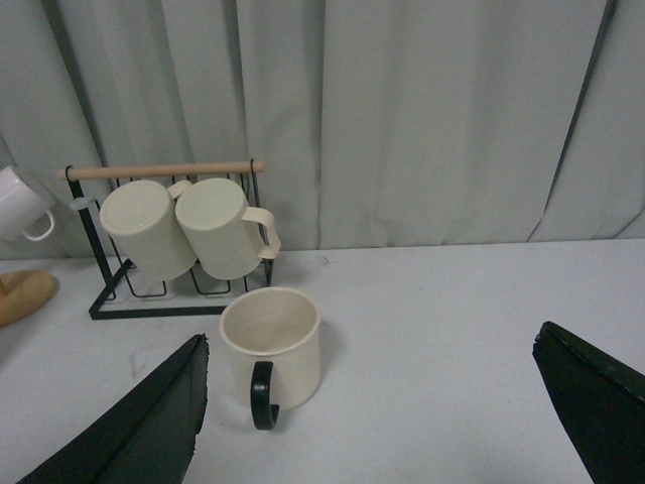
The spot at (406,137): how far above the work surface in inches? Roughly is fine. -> 8 inches.
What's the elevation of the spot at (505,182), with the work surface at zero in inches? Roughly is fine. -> 5 inches.
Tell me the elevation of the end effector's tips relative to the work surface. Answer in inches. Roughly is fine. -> 10 inches.
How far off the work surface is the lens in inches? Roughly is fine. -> 13 inches.
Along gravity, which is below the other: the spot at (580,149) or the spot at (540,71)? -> The spot at (580,149).
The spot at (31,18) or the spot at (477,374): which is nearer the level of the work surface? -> The spot at (477,374).
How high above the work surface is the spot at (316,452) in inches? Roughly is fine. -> 0 inches.
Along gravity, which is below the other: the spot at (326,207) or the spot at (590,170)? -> The spot at (326,207).
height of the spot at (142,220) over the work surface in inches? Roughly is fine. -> 6 inches.
